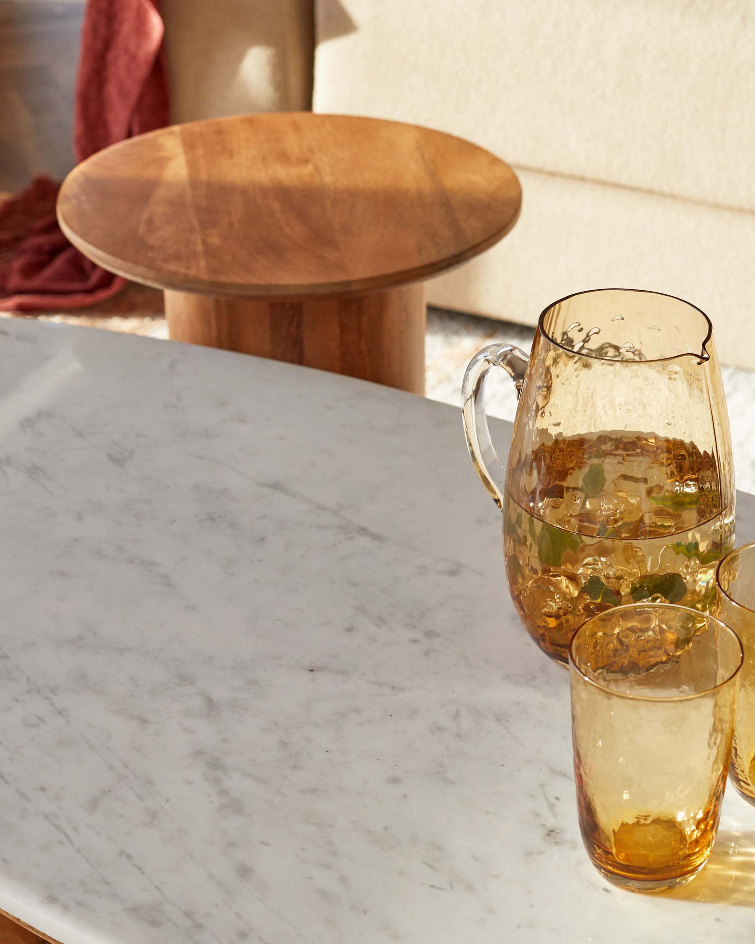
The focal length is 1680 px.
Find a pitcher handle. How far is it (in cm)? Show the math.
Location: (478, 414)
Edge pixels: (493, 345), (495, 503)
Size in pixels = sqrt((495 - 493)^2 + (503 - 345)^2) = 158 px
True size: about 9.7 cm
Distance from the camera = focal length * true size / size in pixels = 1680 * 9.7 / 158 = 103.1 cm
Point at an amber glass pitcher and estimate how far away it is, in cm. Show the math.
Location: (610, 459)
Edge pixels: (564, 663), (621, 289)
Size in pixels = sqrt((621 - 564)^2 + (663 - 289)^2) = 378 px
True size: about 21.7 cm
Distance from the camera = focal length * true size / size in pixels = 1680 * 21.7 / 378 = 96.4 cm
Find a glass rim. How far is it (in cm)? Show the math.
Location: (613, 360)
Edge pixels: (537, 320), (711, 335)
Size in pixels = sqrt((711 - 537)^2 + (335 - 320)^2) = 175 px
True size: about 9.6 cm
Distance from the camera = focal length * true size / size in pixels = 1680 * 9.6 / 175 = 92.2 cm
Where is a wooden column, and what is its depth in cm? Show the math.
Location: (316, 331)
Edge pixels: (167, 316), (424, 342)
Size in pixels = sqrt((424 - 167)^2 + (342 - 316)^2) = 258 px
True size: about 31.2 cm
Distance from the camera = focal length * true size / size in pixels = 1680 * 31.2 / 258 = 203.2 cm
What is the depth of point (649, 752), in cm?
84.2
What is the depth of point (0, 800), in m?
0.94
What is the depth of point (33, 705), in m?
1.00
